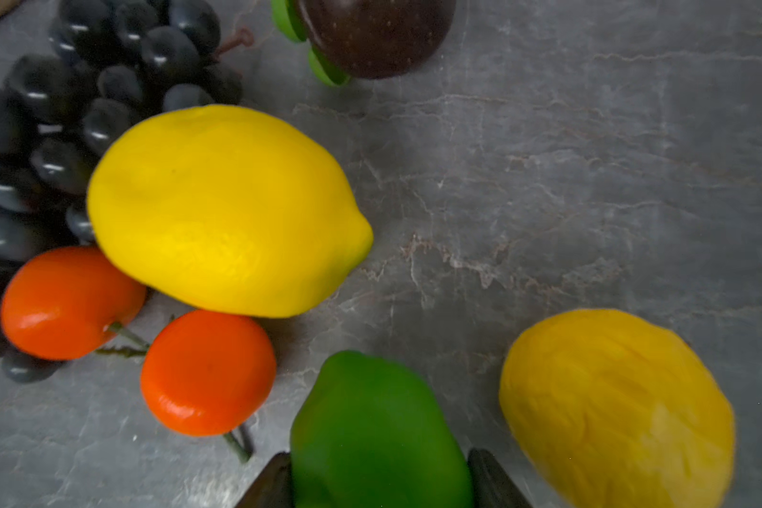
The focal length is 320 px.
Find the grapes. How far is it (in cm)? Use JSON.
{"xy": [57, 98], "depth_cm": 9.8}
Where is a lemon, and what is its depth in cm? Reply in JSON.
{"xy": [224, 208], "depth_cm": 8.3}
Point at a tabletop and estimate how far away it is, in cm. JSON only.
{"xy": [577, 149], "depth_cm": 12.9}
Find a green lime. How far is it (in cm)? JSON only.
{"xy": [381, 475], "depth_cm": 7.6}
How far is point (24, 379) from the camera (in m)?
0.139
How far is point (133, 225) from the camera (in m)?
0.086
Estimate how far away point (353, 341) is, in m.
0.135
